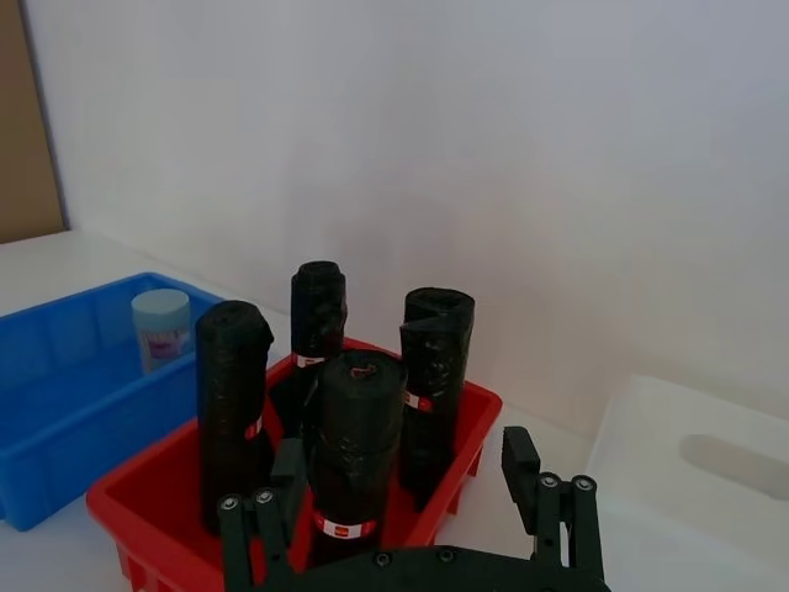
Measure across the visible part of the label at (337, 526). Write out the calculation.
Actual size ~ 3.1 cm
Edge pixels: (315, 523), (373, 532)
Size in pixels = sqrt((373 - 315)**2 + (532 - 523)**2) = 59 px
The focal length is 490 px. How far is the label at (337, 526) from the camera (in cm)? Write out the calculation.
Distance = focal length * actual size / size in pixels = 490 * 3.1 / 59 = 25.7 cm
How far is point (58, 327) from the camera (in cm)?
45.3
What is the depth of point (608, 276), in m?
0.408
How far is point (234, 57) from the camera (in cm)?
52.7
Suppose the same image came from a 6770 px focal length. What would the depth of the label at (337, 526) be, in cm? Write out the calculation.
Distance = focal length * actual size / size in pixels = 6770 * 3.1 / 59 = 355.7 cm
